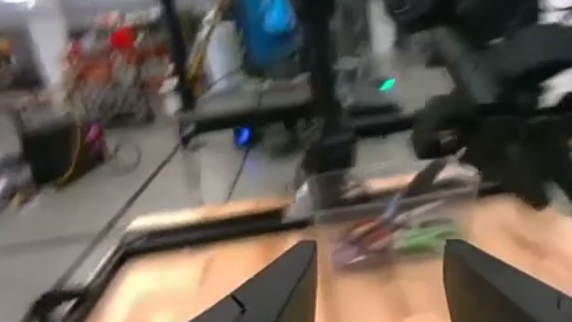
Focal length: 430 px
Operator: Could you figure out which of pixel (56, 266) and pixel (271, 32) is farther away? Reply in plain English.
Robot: Pixel (56, 266) is further away.
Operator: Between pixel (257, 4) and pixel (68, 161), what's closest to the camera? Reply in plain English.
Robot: Pixel (257, 4), it seems.
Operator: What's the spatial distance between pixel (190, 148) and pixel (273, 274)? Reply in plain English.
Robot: It comes to 1.25 m.
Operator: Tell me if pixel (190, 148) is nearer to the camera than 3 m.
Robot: yes
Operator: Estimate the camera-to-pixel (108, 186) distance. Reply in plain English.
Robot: That's 4.36 m.
